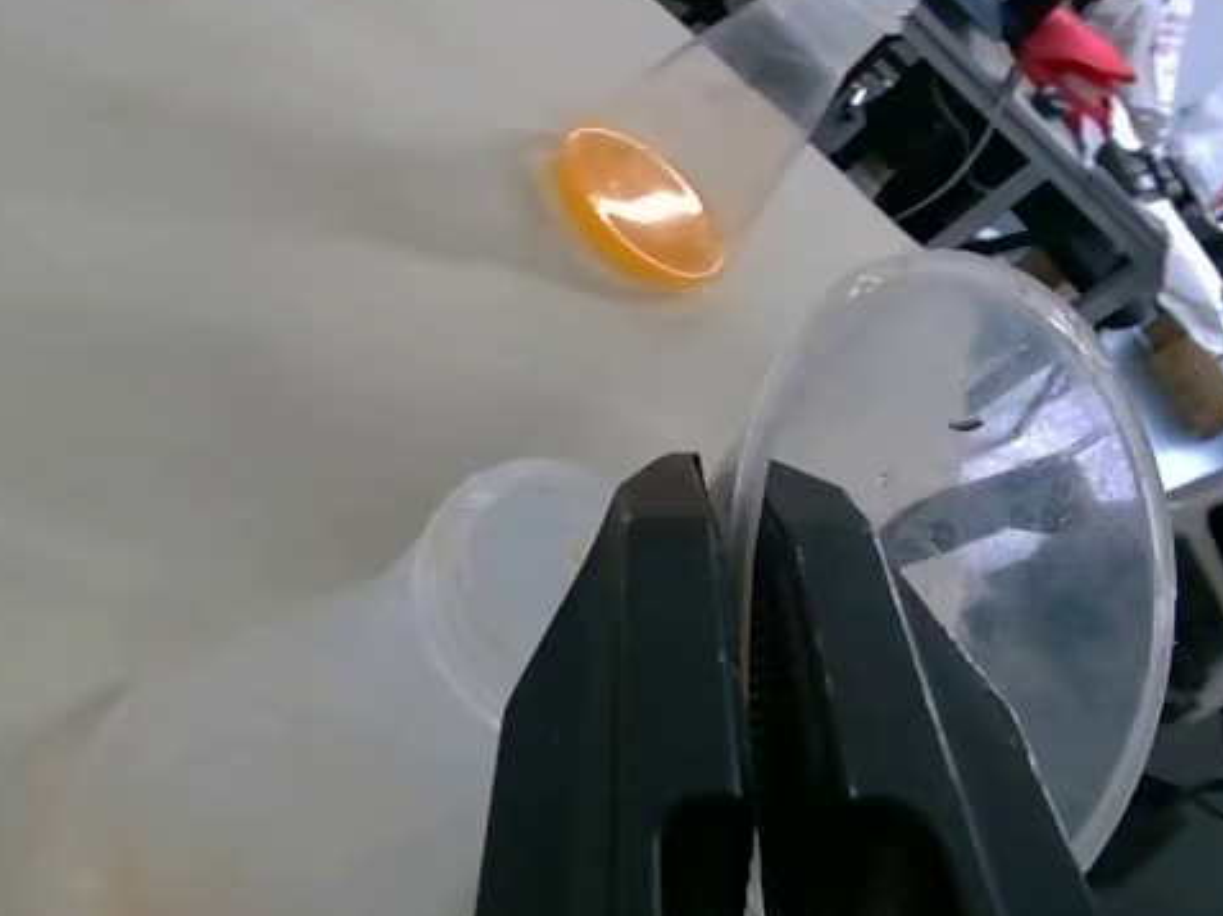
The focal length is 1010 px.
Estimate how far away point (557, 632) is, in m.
0.070
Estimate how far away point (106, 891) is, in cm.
20.2
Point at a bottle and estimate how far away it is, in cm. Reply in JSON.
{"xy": [667, 173], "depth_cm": 47.4}
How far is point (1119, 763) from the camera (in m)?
0.131
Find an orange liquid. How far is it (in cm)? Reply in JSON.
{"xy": [637, 211], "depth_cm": 45.7}
